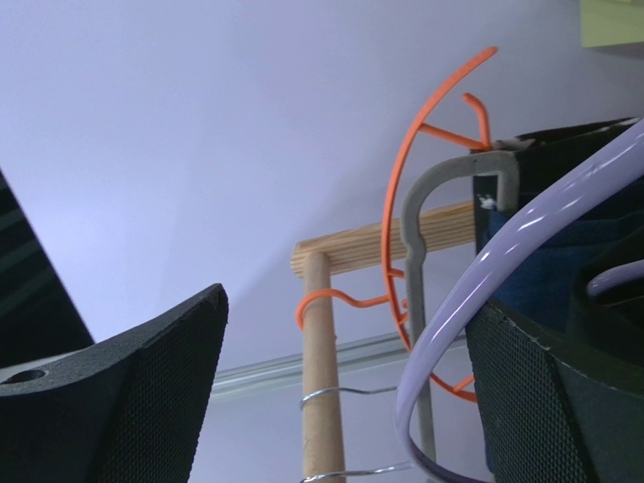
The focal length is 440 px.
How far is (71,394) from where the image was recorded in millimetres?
69

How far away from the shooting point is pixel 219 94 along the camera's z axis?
54.2cm

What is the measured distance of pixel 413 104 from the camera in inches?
21.13

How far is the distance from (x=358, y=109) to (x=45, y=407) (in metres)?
0.52

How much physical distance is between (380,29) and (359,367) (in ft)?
1.56

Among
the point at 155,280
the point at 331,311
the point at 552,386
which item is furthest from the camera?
the point at 155,280

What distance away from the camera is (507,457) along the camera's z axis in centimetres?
10.7

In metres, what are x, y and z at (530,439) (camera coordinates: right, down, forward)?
(0.047, 0.044, 0.093)

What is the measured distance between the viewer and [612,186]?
9.3 cm

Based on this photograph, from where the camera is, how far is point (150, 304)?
0.66 meters

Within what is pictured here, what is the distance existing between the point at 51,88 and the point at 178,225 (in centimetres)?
22.0

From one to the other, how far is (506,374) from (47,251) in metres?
0.68

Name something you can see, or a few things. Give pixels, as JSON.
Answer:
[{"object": "hanger", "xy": [517, 241]}]

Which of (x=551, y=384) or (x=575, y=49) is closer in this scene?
(x=551, y=384)

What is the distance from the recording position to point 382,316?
25.95 inches

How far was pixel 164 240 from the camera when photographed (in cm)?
62.1

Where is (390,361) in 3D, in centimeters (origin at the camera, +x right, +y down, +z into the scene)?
(10.7, 18.6, 67.0)

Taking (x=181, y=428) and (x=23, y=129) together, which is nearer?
(x=181, y=428)
